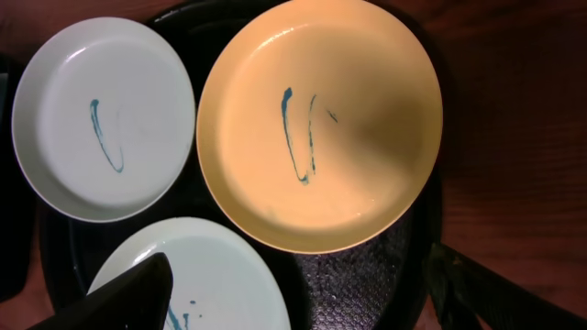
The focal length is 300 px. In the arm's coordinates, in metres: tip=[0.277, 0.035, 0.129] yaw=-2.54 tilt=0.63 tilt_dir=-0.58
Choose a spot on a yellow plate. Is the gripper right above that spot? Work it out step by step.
Yellow plate: at (316, 119)
Going straight down, the gripper lands at: (337, 239)
Offset right in the picture ≈ -0.015 m
Offset up in the picture ≈ 0.088 m
Picture right, in the arm's axes = (cos(yaw), sin(yaw)) = (cos(-2.54), sin(-2.54)) = (-0.824, -0.566)
Picture up, in the arm's axes = (-sin(yaw), cos(yaw)) = (0.566, -0.824)
Move = offset right * picture right + offset up * picture up = -0.015 * (-0.824, -0.566) + 0.088 * (0.566, -0.824) = (0.062, -0.064) m
Goal = tip + move = (0.277, 0.035) + (0.062, -0.064) = (0.339, -0.029) m
Length of the move = sqrt(0.062^2 + (-0.064)^2) = 0.089 m
Lined up (within 0.02 m)? 0.089 >= 0.02, so no
